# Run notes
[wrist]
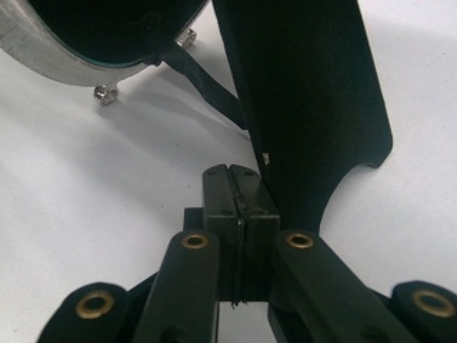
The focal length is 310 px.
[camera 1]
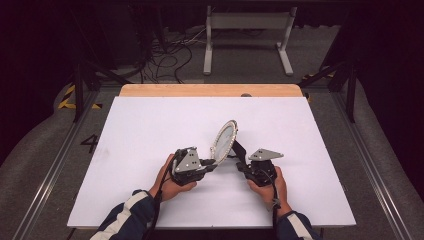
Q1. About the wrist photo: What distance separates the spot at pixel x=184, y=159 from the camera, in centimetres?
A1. 13.4

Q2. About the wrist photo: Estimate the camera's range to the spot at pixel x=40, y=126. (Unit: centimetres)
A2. 14.7

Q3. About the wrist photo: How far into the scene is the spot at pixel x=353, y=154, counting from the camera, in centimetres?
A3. 11.2

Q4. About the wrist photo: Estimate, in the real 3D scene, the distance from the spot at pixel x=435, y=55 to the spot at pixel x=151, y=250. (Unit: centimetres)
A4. 16.8

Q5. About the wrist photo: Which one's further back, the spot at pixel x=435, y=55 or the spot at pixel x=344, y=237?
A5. spot at pixel x=435, y=55

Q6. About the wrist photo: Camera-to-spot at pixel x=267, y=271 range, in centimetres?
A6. 7.6

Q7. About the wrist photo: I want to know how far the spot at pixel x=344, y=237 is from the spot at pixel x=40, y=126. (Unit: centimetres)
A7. 14.6

